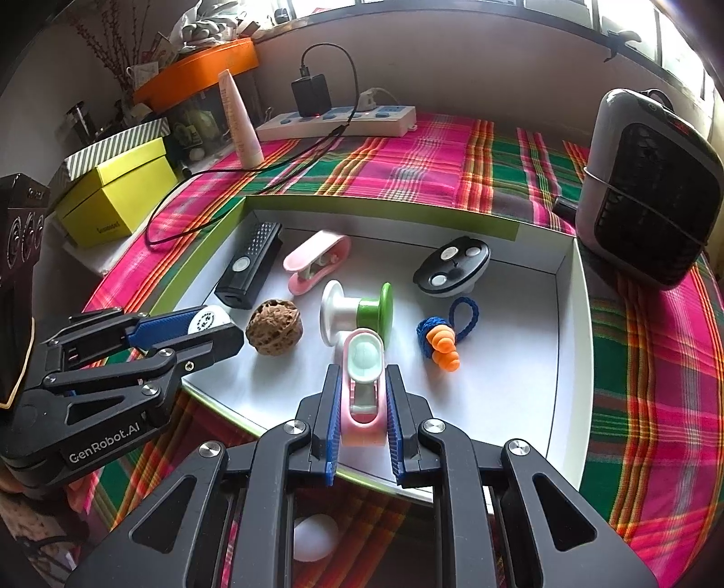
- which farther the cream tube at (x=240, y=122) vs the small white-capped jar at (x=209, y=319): the cream tube
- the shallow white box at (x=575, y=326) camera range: 10.9 cm
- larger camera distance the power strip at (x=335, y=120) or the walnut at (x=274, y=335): the power strip
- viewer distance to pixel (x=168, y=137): 37.9 cm
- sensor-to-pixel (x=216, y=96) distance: 36.3 cm
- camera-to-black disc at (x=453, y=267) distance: 14.4 cm
